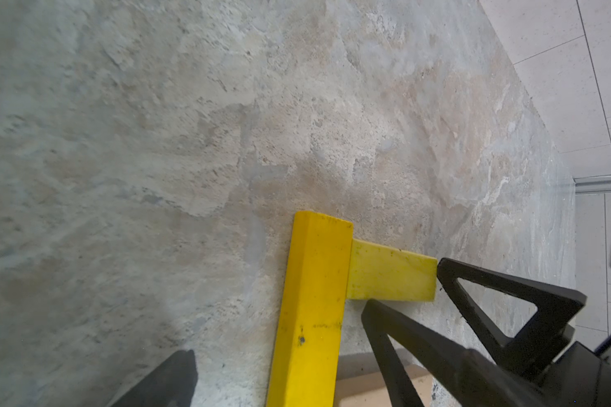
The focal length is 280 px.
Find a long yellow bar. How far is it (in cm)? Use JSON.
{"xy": [300, 396], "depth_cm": 11.8}
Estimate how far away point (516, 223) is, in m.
0.354
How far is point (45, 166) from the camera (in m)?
0.080
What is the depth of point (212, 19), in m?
0.113
